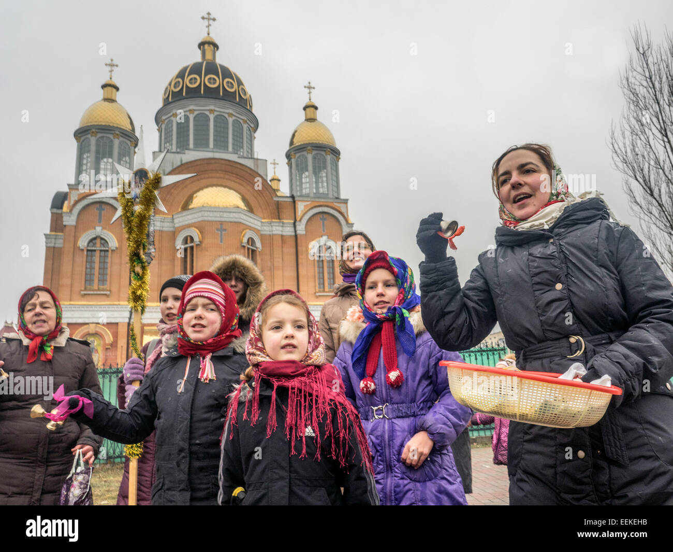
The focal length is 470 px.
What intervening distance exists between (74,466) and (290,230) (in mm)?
22564

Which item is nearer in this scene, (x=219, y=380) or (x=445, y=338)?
(x=445, y=338)

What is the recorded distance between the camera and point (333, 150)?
29969 millimetres

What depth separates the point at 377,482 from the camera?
233 centimetres

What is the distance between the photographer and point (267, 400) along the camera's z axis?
6.75ft

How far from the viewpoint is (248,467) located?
196 centimetres

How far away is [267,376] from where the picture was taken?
6.73ft

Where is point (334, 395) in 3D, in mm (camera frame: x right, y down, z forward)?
(-10, 520, 2072)

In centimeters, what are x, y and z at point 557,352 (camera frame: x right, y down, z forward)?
(78, 27, 169)

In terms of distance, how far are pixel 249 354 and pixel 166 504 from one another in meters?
0.92

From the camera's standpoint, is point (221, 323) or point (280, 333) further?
point (221, 323)

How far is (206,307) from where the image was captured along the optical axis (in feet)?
8.86

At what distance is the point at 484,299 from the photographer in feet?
6.48

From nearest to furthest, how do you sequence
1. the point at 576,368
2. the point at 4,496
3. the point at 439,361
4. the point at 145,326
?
the point at 576,368
the point at 439,361
the point at 4,496
the point at 145,326

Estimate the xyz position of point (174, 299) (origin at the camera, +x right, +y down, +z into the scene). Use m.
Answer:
(-1.24, 0.18, 3.63)

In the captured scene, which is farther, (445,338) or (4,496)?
(4,496)

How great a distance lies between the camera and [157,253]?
73.3 ft

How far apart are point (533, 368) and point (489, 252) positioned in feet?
1.78

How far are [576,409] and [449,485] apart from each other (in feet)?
3.69

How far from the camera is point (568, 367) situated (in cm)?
163

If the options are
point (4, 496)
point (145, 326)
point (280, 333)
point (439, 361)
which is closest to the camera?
point (280, 333)

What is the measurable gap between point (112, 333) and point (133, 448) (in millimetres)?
20184

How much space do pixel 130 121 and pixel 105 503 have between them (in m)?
26.1
